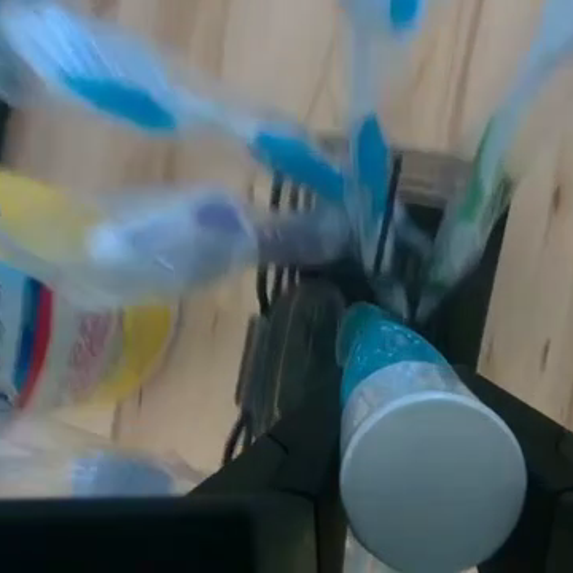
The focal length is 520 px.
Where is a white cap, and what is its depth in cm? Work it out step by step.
Location: (435, 479)
Opposite edges: (341, 481), (526, 481)
Apparent size = 526 - 341 = 185 px
True size ≈ 2.4 cm
Depth = focal length · true size / apparent size = 520 · 2.4 / 185 = 6.7 cm
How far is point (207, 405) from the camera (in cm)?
26.9
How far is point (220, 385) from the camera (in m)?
0.27
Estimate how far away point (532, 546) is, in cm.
6.6
